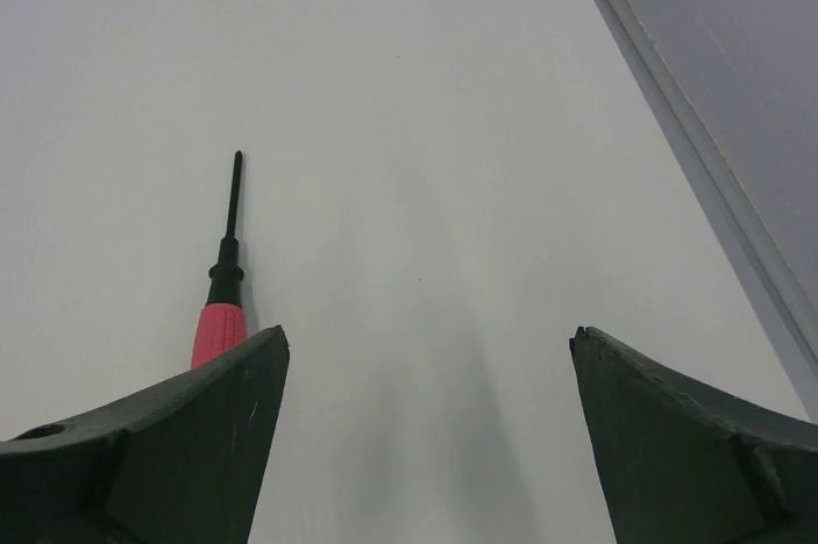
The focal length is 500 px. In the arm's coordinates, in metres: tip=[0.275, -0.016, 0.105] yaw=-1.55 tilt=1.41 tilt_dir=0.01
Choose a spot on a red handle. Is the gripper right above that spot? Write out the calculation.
Red handle: pixel (220, 334)
Going straight down, the gripper lands at: (411, 418)
Error right in the image ≈ -0.087 m
Error up in the image ≈ 0.031 m
Image right, in the arm's axes = (cos(yaw), sin(yaw)) = (cos(-1.55), sin(-1.55)) = (0.021, -1.000)
Image up, in the arm's axes = (-sin(yaw), cos(yaw)) = (1.000, 0.021)
Move = error right × image right + error up × image up = -0.087 × (0.021, -1.000) + 0.031 × (1.000, 0.021) = (0.029, 0.088) m
Target = tip + move = (0.275, -0.016) + (0.029, 0.088) = (0.304, 0.072) m
Distance to move = √(0.029² + 0.088²) = 0.093 m
Lined up (within 0.02 m)? 0.093 ≥ 0.02, so no
